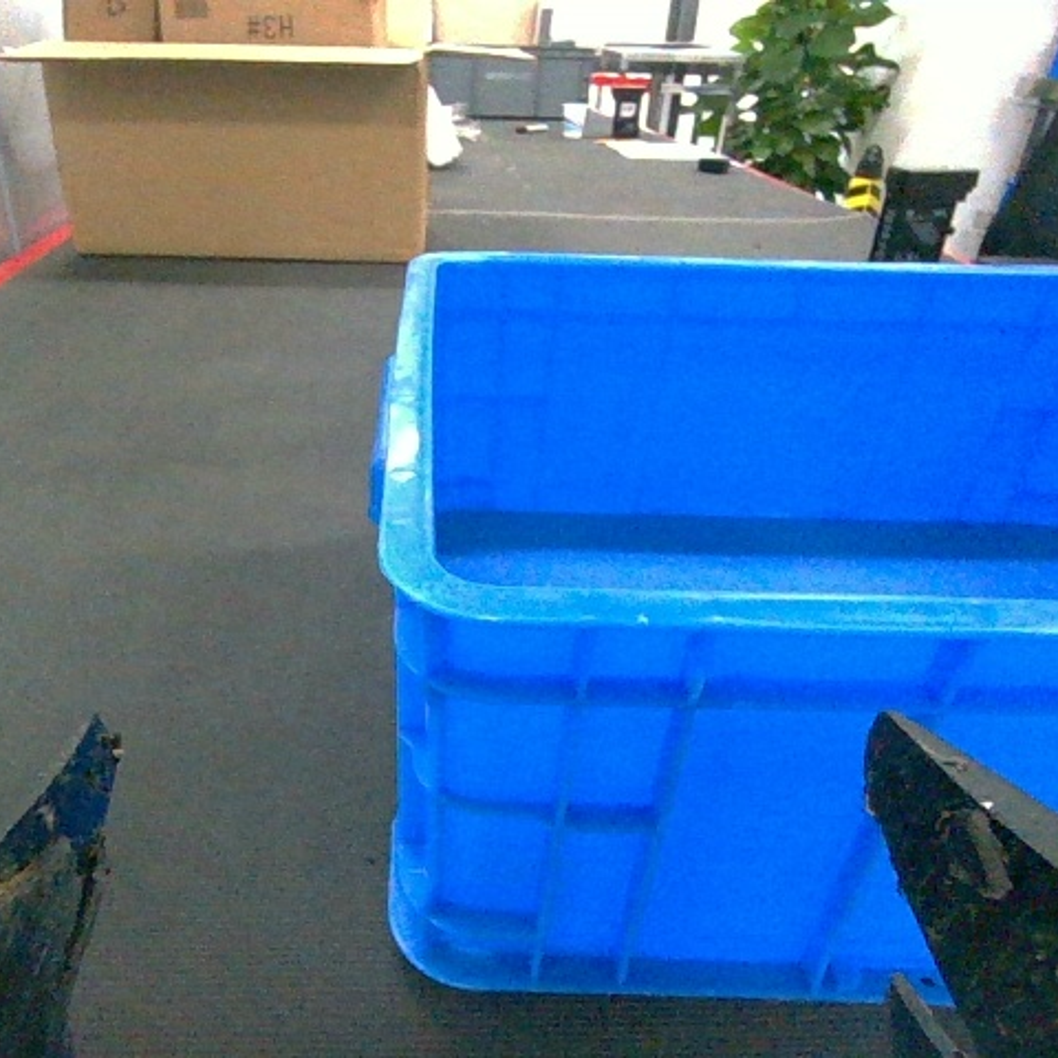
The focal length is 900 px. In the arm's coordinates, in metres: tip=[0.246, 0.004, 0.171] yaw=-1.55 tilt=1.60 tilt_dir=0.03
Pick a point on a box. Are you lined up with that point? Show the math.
Box: pixel (750, 640)
Spot straight below the gripper: below the image
Offset right in the image ≈ 0.072 m
Offset up in the image ≈ 0.102 m
Image right, in the arm's axes = (cos(yaw), sin(yaw)) = (cos(-1.55), sin(-1.55)) = (0.021, -1.000)
Image up, in the arm's axes = (-sin(yaw), cos(yaw)) = (1.000, 0.021)
Move = offset right × image right + offset up × image up = 0.072 × (0.021, -1.000) + 0.102 × (1.000, 0.021) = (0.104, -0.070) m
New position = tip + move = (0.246, 0.004) + (0.104, -0.070) = (0.350, -0.066) m
Length of the move = √(0.104² + (-0.070)²) = 0.125 m
Lined up (within 0.02 m)? 0.125 ≥ 0.02, so no
